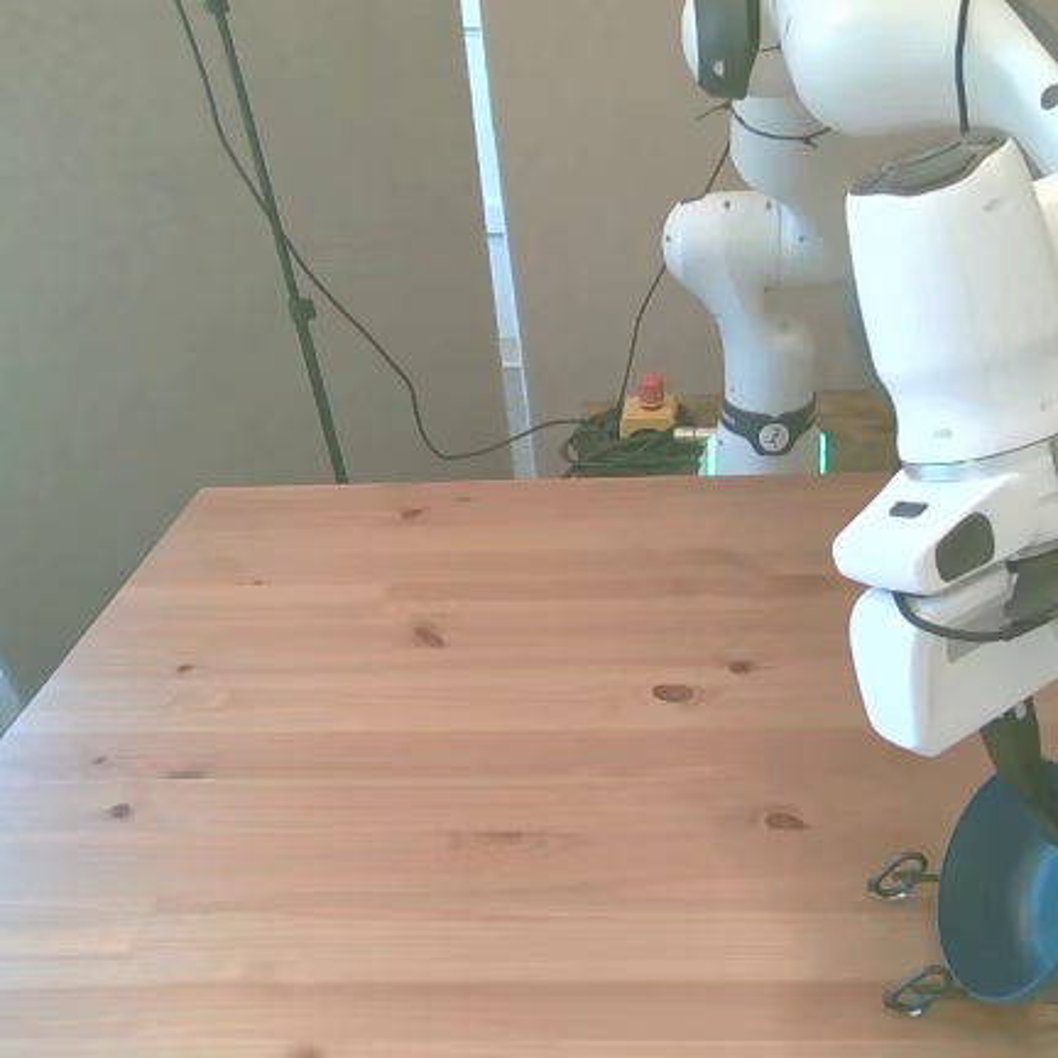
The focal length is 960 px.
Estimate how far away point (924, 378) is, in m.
0.425
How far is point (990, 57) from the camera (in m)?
0.556
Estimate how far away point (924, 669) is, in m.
0.433
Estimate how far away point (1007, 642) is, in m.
0.454
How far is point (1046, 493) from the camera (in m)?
0.422
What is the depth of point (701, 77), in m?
0.778
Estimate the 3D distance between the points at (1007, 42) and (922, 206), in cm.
22.8
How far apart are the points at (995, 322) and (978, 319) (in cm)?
0.7
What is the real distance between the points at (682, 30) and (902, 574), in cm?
56.1
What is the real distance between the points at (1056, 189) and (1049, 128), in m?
0.074
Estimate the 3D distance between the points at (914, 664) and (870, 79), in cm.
38.2
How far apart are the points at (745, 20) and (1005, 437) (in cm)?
46.7
